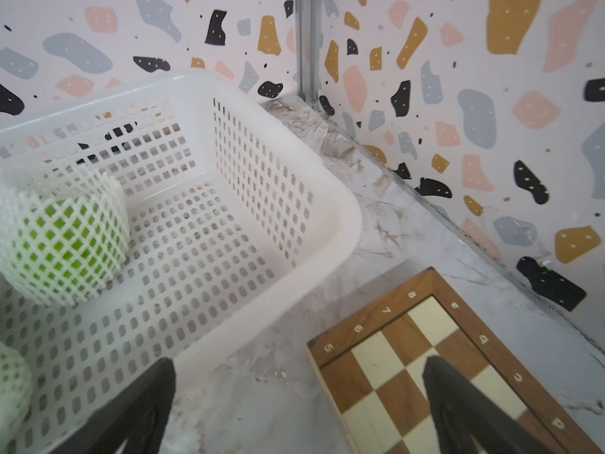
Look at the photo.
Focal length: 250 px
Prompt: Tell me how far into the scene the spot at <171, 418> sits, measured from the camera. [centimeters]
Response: 18 centimeters

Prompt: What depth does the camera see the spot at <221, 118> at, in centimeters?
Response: 25 centimeters

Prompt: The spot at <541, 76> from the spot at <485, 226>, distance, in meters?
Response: 0.15 meters

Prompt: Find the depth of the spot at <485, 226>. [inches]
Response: 12 inches

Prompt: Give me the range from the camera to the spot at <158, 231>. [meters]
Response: 0.27 meters

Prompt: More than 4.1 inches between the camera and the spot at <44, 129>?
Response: yes

